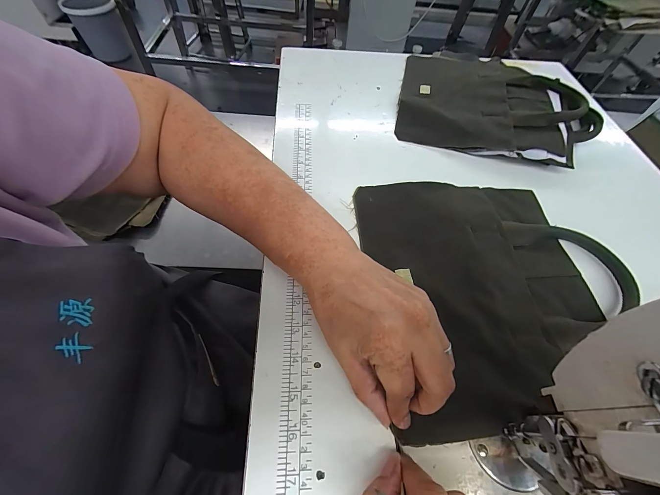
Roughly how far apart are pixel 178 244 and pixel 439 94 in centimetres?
54.5

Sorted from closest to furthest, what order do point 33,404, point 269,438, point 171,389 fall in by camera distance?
point 33,404 → point 269,438 → point 171,389

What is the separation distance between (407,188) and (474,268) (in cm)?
11.7

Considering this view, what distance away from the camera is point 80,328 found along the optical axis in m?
0.17

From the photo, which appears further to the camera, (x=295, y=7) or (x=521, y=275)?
(x=295, y=7)

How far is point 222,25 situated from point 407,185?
2.06m

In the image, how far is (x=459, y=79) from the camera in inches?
18.58

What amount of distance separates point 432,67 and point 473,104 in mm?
124

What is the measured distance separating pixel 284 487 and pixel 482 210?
1.038ft

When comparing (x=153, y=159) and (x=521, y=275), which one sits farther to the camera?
(x=521, y=275)

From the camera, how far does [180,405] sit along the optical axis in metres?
0.29

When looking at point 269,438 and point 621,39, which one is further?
point 621,39

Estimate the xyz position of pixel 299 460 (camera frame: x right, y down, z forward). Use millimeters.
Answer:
(-21, 147, 197)

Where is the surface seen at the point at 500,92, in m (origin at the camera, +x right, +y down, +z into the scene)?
(0.263, -0.239, 0.438)

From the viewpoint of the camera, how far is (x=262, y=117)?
2.749 ft

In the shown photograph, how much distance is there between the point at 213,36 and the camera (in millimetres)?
1894

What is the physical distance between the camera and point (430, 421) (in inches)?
8.36

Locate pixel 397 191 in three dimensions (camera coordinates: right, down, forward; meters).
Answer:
(0.079, -0.066, 0.332)

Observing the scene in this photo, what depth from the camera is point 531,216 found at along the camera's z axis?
0.33 metres

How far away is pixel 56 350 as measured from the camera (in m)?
0.16

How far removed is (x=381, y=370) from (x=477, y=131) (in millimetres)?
354

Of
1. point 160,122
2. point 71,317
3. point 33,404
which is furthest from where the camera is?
point 160,122

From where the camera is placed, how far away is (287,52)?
516 mm
